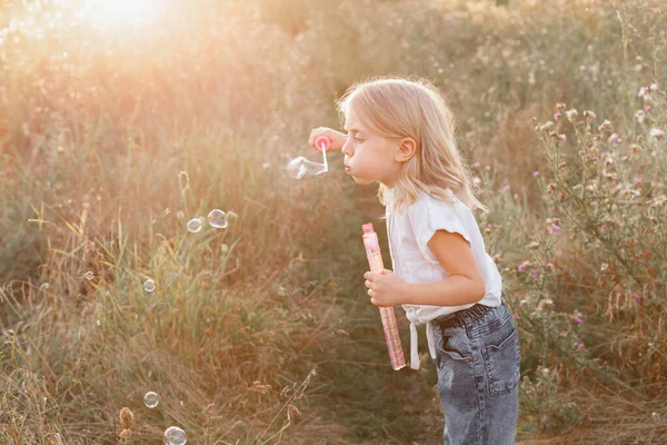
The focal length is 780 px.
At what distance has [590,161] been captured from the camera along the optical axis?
3.29 m

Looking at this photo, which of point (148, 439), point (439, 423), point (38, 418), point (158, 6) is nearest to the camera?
point (38, 418)

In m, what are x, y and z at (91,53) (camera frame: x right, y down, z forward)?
(-1.77, -1.23, 5.73)

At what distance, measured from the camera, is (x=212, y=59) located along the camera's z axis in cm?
645

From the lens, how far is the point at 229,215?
3.83 meters

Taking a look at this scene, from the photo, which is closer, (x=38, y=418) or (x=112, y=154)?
(x=38, y=418)

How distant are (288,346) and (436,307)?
1.68 meters

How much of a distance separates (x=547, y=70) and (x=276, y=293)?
3663 mm

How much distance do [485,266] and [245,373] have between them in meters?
1.61

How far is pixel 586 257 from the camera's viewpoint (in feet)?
12.8

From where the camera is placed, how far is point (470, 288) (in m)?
2.05

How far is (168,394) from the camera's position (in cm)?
316

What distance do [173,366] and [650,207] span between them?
206cm

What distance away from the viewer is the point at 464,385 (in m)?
2.18

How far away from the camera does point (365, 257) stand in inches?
200

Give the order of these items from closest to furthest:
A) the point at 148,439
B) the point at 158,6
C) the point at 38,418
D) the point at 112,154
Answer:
the point at 38,418, the point at 148,439, the point at 112,154, the point at 158,6

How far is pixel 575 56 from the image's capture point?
6.55 m

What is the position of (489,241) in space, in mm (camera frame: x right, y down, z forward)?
(642, 80, 3223)

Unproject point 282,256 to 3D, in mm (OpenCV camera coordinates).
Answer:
(-297, 199, 4594)

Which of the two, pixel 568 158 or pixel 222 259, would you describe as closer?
pixel 222 259

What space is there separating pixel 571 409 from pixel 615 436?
18cm

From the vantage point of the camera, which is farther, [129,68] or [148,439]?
[129,68]

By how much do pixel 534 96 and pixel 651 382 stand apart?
11.2 ft
